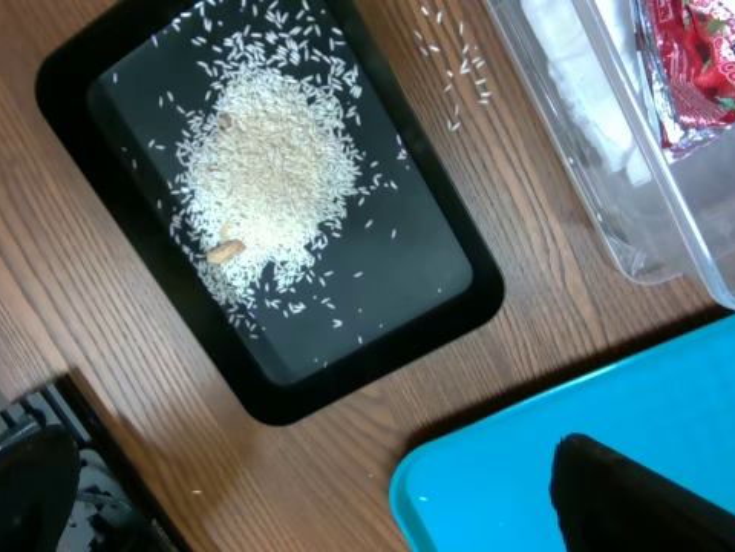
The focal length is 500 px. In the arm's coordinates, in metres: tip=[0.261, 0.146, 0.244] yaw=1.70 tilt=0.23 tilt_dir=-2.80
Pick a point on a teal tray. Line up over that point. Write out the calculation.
Teal tray: pixel (694, 407)
Going straight down, the gripper lands at: (333, 242)
Error right in the image: about 0.260 m
Error up in the image: about -0.112 m
Image right, in the arm's axes = (cos(yaw), sin(yaw)) = (cos(1.70), sin(1.70)) = (-0.129, 0.992)
Image up, in the arm's axes = (-sin(yaw), cos(yaw)) = (-0.992, -0.129)
Move = error right * image right + error up * image up = 0.260 * (-0.129, 0.992) + (-0.112) * (-0.992, -0.129) = (0.078, 0.272) m
Target = tip + move = (0.261, 0.146) + (0.078, 0.272) = (0.339, 0.418) m
Distance to move = sqrt(0.078^2 + 0.272^2) = 0.283 m
Lined up before moving (within 0.02 m)? 0.283 >= 0.02, so no
